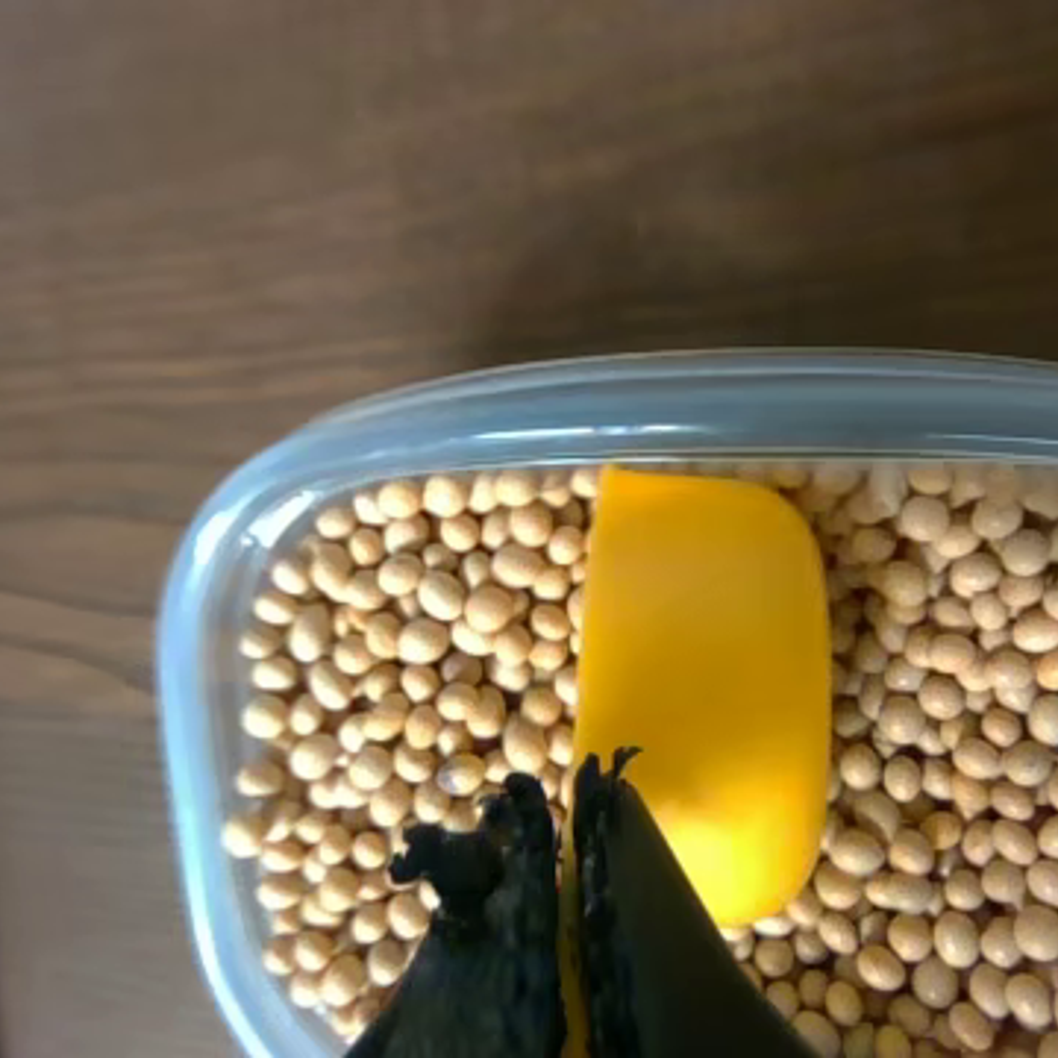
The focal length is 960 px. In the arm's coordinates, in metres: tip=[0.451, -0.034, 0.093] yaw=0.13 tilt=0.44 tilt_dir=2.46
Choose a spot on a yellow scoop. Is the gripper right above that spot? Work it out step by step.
Yellow scoop: at (703, 671)
Spot straight below the gripper: (694, 639)
Error right in the picture ≈ 0.013 m
Error up in the picture ≈ 0.014 m, after correcting for the viewing angle (in raw pixels, the point is below the landing spot)
Picture right, in the arm's axes = (cos(yaw), sin(yaw)) = (cos(0.13), sin(0.13)) = (0.992, 0.130)
Picture up, in the arm's axes = (-sin(yaw), cos(yaw)) = (-0.130, 0.992)
Move = error right × picture right + error up × picture up = 0.013 × (0.992, 0.130) + 0.014 × (-0.130, 0.992) = (0.011, 0.016) m
Target = tip + move = (0.451, -0.034) + (0.011, 0.016) = (0.462, -0.018) m
Length of the move = √(0.011² + 0.016²) = 0.019 m
Lined up (within 0.02 m)? 0.019 < 0.02, so yes
